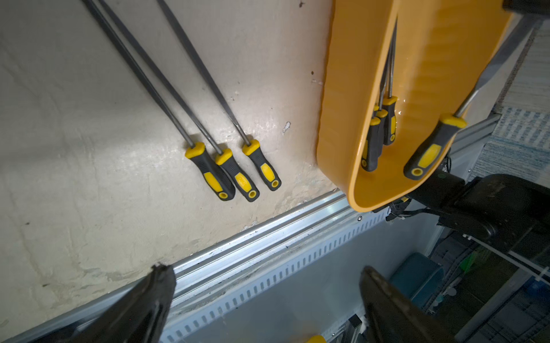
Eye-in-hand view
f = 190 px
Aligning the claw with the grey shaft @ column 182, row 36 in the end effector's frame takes 0.054 m to the left and 0.102 m up.
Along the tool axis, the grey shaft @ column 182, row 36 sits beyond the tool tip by 0.082 m.
